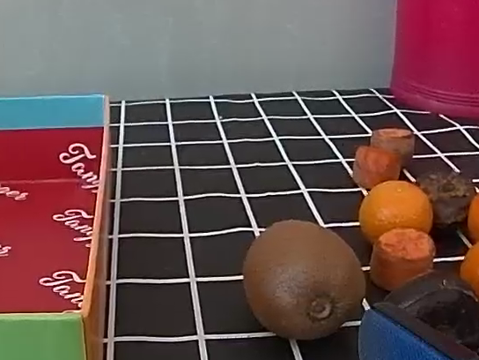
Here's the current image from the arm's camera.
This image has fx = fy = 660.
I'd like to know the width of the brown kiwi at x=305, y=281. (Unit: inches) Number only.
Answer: 1.9
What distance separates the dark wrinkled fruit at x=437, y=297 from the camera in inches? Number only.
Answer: 8.6
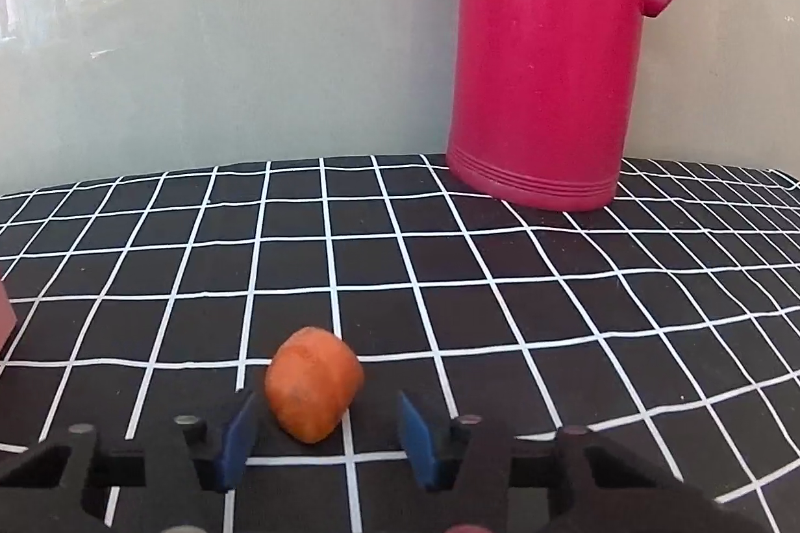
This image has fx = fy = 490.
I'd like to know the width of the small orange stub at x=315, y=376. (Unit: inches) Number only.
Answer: 1.1
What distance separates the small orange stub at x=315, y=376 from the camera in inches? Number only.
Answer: 5.8
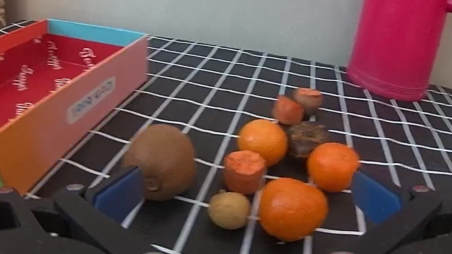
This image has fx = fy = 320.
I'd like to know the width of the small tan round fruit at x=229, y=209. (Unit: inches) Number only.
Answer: 1.0
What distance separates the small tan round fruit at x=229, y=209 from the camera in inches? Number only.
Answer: 7.2
